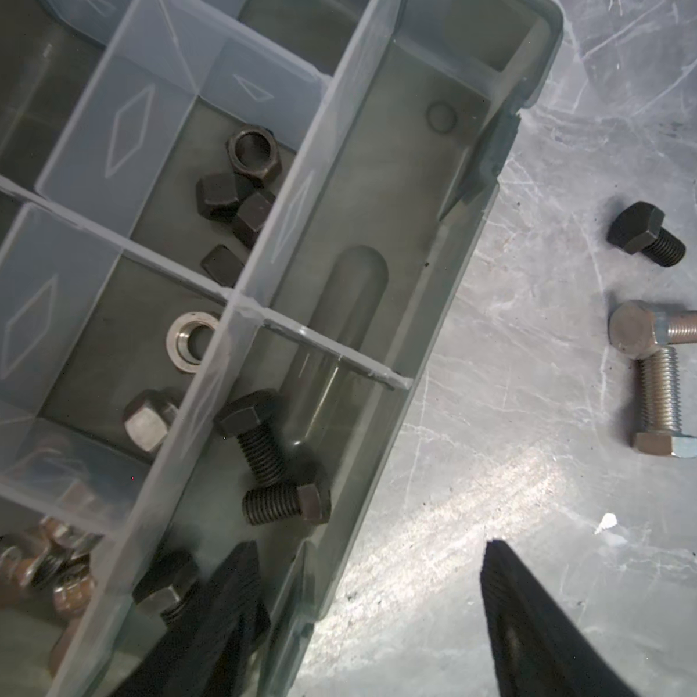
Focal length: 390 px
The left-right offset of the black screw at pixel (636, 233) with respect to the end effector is 12.8 cm right.
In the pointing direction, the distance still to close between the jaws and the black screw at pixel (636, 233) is 12.5 cm.
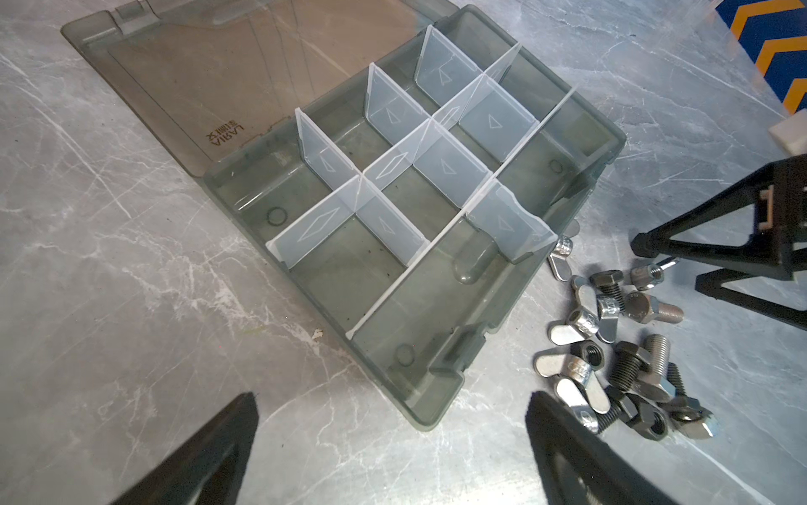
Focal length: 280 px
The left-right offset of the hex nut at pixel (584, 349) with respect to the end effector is 15.7 cm right.
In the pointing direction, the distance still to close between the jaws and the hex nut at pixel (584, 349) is 10.6 cm.
